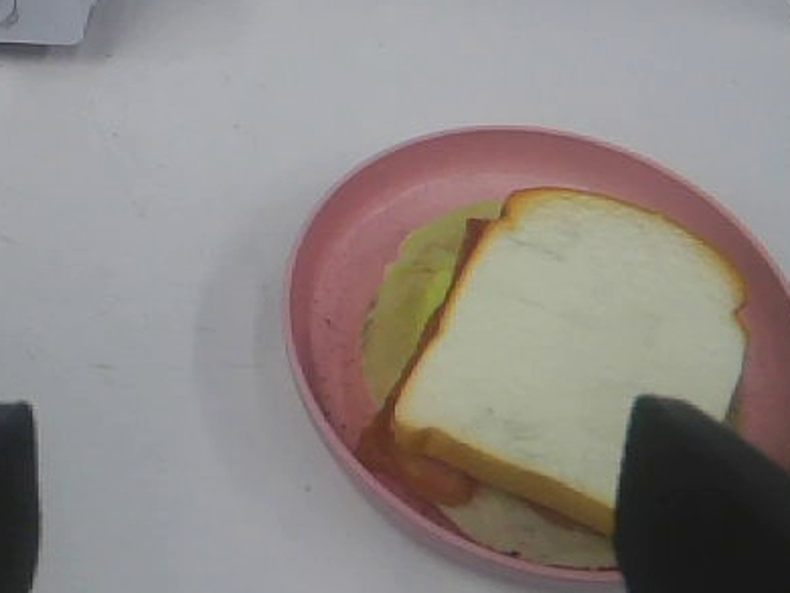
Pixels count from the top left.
Along the tool's pointing axis, how far past the tip is the pink plate at pixel <436, 173>?
A) 334 millimeters B) 154 millimeters
A
how much do we shift the wrist sideways to center the fingers on the pink plate at pixel <436, 173>
A) 56 millimeters to the right B) 56 millimeters to the left
A
Determine whether the sandwich at pixel <525, 314> is within 520 millimeters of the end-effector fingertips.
A) Yes B) No
A
